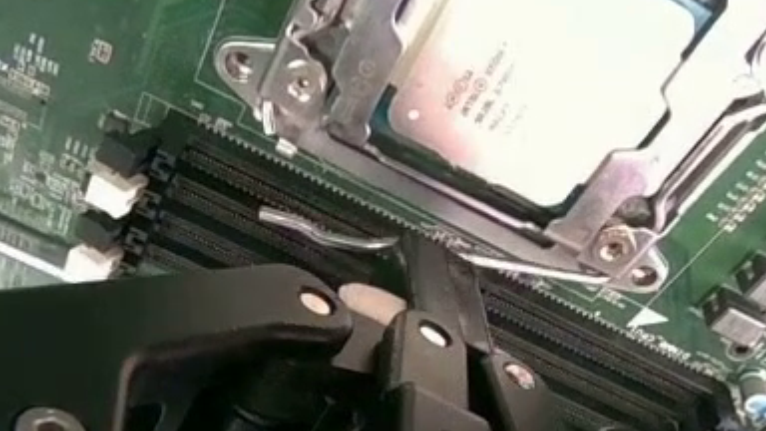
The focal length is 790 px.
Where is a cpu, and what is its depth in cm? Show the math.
Position in the image: (555, 44)
Endpoints: (438, 10), (653, 125)
Span in pixels = sqrt((653 - 438)**2 + (125 - 10)**2) = 244 px
Real span ~ 4.4 cm
Distance from the camera = focal length * real span / span in pixels = 790 * 4.4 / 244 = 14.2 cm
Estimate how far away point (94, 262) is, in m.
0.168
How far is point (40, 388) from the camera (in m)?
0.074
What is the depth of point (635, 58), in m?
0.135
